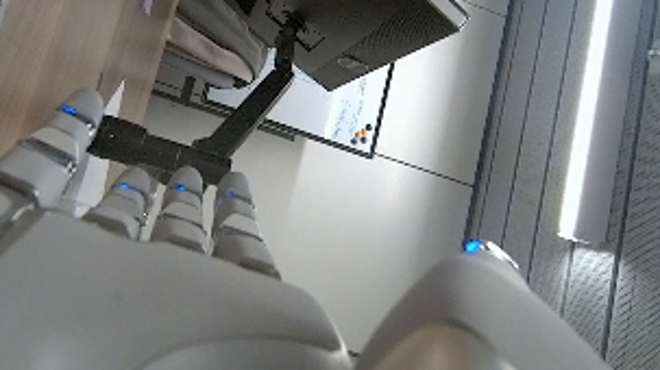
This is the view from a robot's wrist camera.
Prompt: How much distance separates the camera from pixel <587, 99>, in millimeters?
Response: 1824 millimeters

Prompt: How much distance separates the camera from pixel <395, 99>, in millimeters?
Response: 2505 millimeters

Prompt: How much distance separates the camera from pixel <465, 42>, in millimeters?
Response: 2611 millimeters

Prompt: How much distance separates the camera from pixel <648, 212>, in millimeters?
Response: 1690 millimeters

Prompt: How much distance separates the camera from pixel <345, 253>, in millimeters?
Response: 2438 millimeters

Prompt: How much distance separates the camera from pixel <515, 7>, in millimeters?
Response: 2609 millimeters

